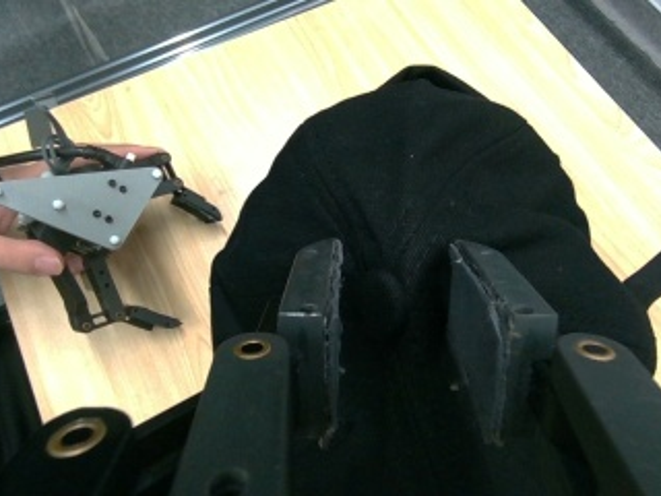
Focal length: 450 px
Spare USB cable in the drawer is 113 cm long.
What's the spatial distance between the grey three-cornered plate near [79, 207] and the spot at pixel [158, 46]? roughly 1135 mm
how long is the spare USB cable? 113 cm
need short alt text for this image Gripper jaws over a black cap, with a hand holding another gripper nearby.
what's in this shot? A black cap lies between two dark gripper jaws on a light wood-look table, while a hand at the left holds a second small gripper with a grey triangular plate.
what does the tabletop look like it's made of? Light wood or wood-look laminate
